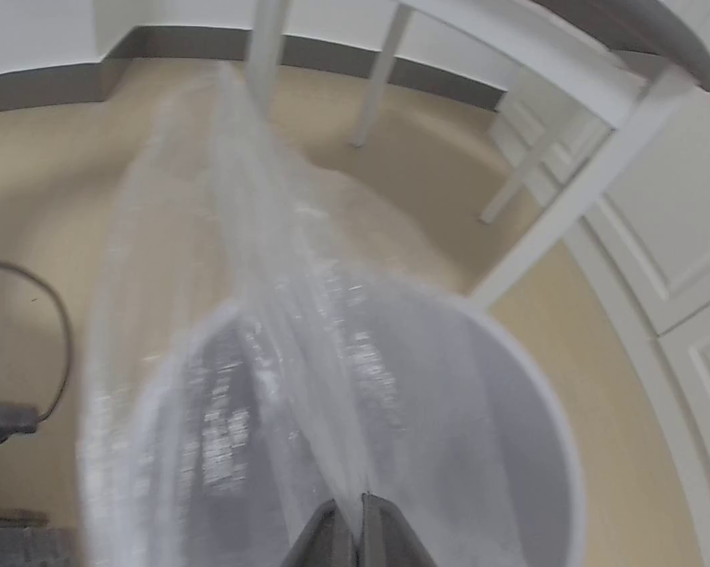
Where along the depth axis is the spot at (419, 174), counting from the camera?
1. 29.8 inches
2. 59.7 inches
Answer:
1
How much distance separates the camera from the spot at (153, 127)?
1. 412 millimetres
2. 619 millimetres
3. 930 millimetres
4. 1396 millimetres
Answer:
2
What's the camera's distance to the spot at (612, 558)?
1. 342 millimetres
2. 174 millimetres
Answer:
1
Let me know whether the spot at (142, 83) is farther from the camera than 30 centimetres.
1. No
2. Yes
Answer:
2
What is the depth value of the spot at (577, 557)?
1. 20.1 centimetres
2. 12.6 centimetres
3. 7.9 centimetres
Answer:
2
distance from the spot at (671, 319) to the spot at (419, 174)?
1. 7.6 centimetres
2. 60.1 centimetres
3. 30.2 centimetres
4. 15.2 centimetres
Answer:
2
